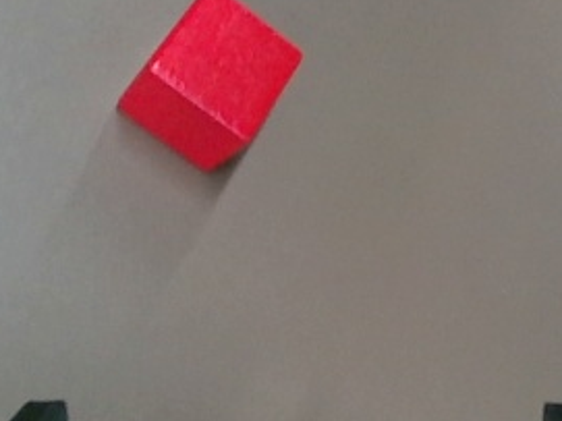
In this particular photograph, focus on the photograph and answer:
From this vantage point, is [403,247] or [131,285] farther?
[403,247]

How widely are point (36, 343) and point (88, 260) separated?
36 millimetres

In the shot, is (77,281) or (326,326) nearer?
(77,281)

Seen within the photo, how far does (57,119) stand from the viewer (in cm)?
33.5

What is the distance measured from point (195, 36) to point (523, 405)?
0.245 m

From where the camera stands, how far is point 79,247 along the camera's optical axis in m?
0.328

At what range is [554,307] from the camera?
43.0cm

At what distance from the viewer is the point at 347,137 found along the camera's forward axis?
39.4 cm

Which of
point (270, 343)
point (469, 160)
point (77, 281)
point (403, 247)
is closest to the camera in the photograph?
point (77, 281)

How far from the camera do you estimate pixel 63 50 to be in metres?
0.341

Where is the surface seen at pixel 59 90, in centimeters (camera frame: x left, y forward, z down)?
(9.1, 33.7, -5.0)

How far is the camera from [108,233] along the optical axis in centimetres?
33.4

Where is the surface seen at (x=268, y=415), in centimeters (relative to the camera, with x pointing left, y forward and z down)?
(0.4, 34.8, 8.5)

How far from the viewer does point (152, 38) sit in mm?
360

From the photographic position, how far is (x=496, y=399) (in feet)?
1.314

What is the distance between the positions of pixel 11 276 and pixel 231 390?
3.87 inches

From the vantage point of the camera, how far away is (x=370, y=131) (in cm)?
40.1

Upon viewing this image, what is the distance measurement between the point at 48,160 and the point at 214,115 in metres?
0.071

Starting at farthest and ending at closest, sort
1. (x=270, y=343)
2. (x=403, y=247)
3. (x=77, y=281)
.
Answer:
(x=403, y=247) > (x=270, y=343) > (x=77, y=281)

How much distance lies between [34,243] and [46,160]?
3.3 centimetres

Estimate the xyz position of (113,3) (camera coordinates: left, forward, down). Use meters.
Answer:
(0.074, 0.355, -0.092)

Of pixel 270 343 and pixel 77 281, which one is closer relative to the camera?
pixel 77 281

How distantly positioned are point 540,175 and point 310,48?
0.154m
